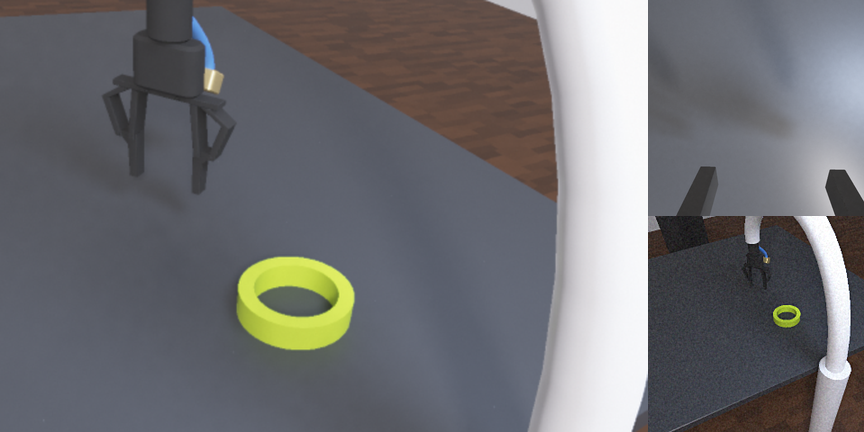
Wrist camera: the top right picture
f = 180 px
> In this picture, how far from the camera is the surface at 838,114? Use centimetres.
It's 11.9 centimetres away.
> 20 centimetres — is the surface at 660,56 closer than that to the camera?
Yes.
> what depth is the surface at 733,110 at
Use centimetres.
That's 12.1 centimetres.
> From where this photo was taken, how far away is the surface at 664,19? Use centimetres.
9.6 centimetres or so.
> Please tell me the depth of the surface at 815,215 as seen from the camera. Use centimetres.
17.2 centimetres, roughly.
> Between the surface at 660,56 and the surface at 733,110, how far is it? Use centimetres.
Close to 5.4 centimetres.
